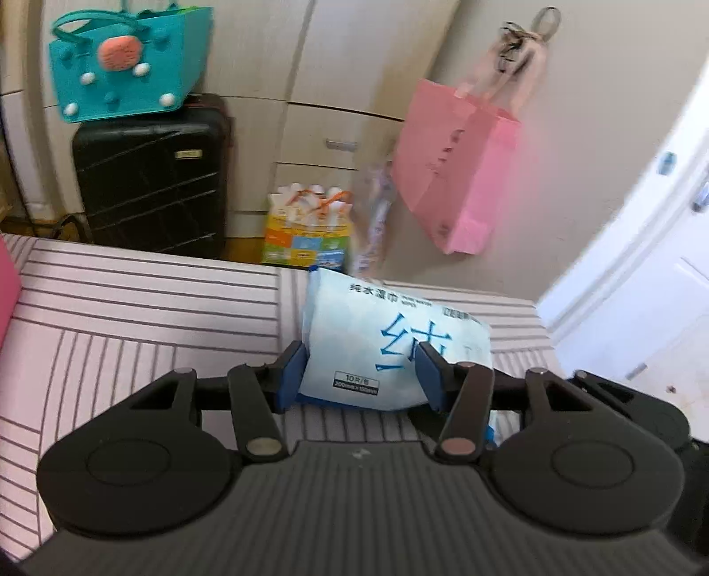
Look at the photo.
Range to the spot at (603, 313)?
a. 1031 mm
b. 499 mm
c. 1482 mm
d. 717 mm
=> b.
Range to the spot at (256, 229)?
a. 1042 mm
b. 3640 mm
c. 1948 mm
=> a.
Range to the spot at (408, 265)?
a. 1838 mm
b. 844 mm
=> b.
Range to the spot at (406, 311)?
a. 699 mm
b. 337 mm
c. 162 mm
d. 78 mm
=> c.
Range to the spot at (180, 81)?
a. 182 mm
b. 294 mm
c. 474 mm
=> c.
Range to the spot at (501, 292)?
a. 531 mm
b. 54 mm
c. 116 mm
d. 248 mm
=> a.
